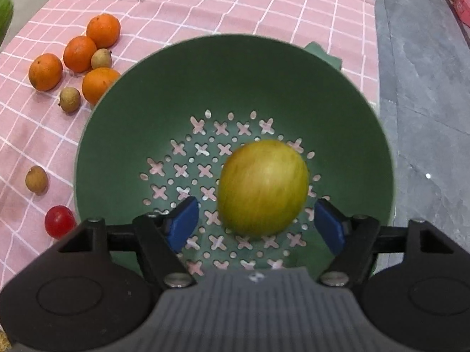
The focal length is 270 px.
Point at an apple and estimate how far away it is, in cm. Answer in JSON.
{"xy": [263, 187], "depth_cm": 15.4}
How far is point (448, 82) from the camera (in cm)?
92.3
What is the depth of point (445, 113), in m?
0.833
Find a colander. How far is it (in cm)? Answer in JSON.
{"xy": [119, 120], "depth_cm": 16.8}
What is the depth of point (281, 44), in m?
0.190
